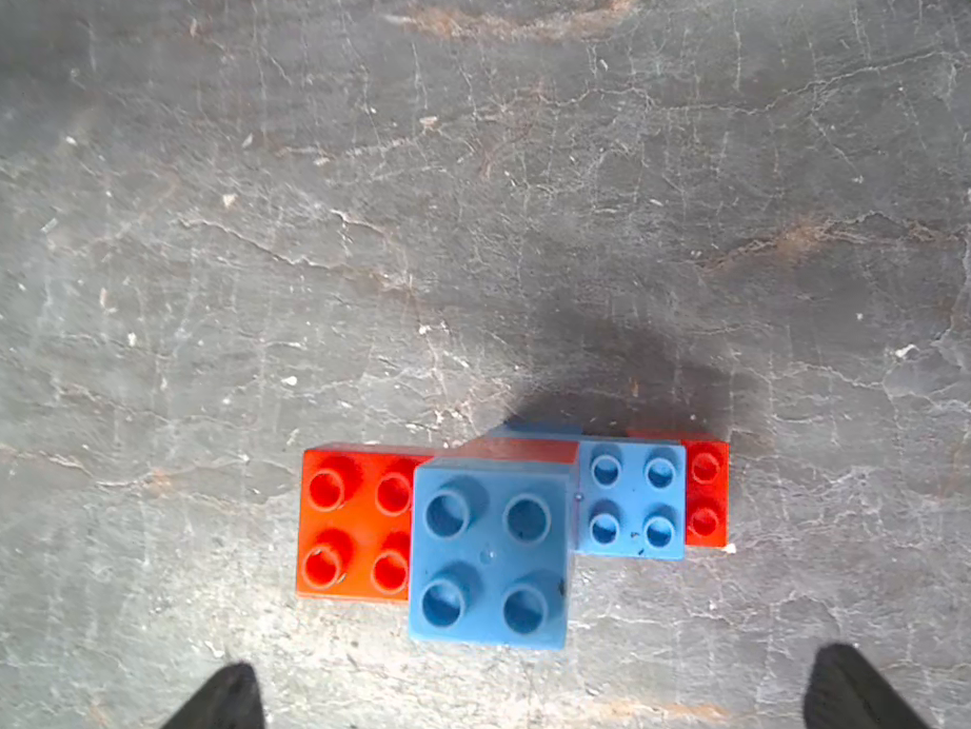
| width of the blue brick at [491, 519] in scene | 3 centimetres |
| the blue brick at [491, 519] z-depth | 14 centimetres |
